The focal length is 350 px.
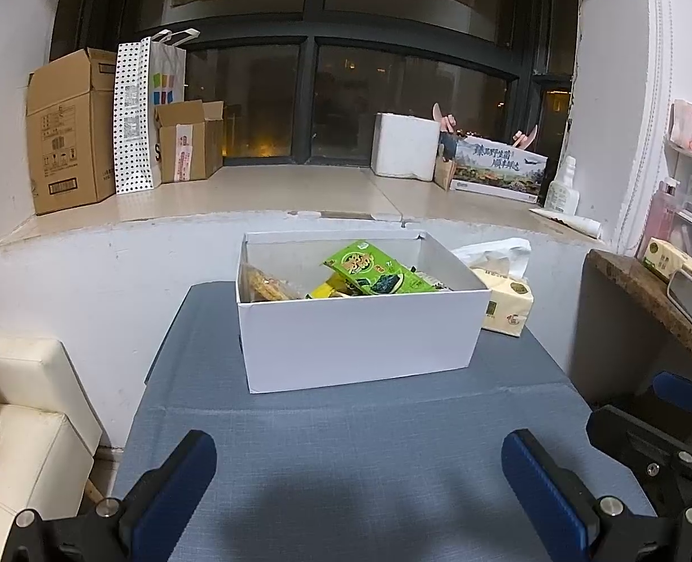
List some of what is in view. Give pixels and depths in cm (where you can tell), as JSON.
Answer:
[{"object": "cream sofa", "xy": [13, 426]}, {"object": "green packet", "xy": [368, 271], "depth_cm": 45.9}, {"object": "stone shelf", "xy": [673, 325]}, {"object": "white box", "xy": [363, 336], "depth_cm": 36.7}, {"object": "yellow tissue pack", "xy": [507, 308], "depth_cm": 49.3}, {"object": "blue-grey table", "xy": [357, 500], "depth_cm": 26.3}]

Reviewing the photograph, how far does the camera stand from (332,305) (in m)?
0.338

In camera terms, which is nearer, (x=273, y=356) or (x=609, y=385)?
(x=273, y=356)

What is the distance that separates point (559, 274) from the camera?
2.249 ft

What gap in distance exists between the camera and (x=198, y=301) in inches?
21.42

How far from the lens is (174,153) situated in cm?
77.2

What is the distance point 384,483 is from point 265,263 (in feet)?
1.169

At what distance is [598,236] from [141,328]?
3.501 ft

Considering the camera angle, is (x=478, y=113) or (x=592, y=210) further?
(x=478, y=113)

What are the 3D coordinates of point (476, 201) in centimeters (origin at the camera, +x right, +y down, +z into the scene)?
(31.7, -20.4, 80.2)

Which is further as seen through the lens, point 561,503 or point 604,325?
point 604,325

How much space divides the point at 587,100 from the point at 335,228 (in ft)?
2.631

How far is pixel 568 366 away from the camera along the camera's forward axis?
0.838 m

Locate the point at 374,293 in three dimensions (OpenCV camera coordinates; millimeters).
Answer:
(35, 15, 425)

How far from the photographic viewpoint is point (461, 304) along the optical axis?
0.378 metres

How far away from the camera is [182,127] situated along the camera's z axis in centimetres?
74.3

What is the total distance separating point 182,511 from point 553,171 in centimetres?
114.9

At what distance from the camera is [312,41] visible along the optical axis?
0.867 metres
